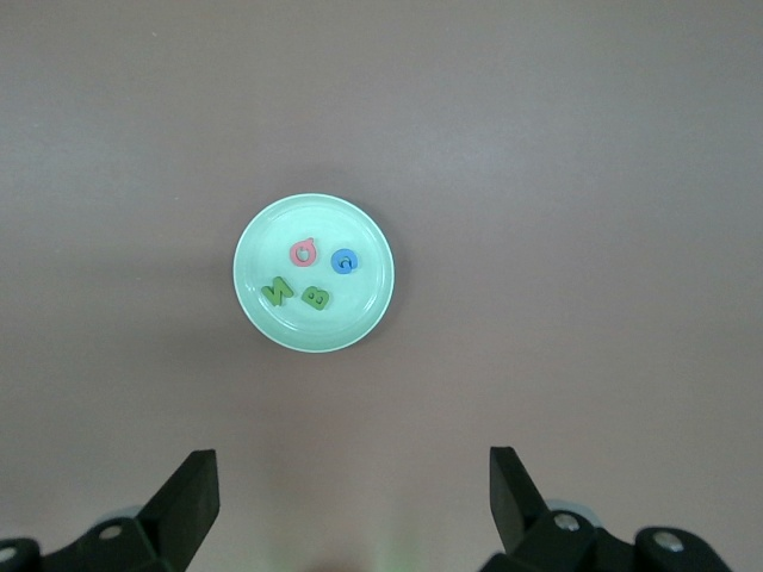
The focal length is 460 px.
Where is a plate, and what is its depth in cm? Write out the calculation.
Position in the image: (314, 265)
Edges: (234, 272), (394, 272)
Apparent span = 394 − 234 = 160 px
Real span ≈ 19.7 cm
Distance = focal length × real span ÷ apparent span = 460 × 19.7 ÷ 160 = 56.6 cm
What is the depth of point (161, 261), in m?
0.589
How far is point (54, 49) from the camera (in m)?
0.543
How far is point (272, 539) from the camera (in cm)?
66.7
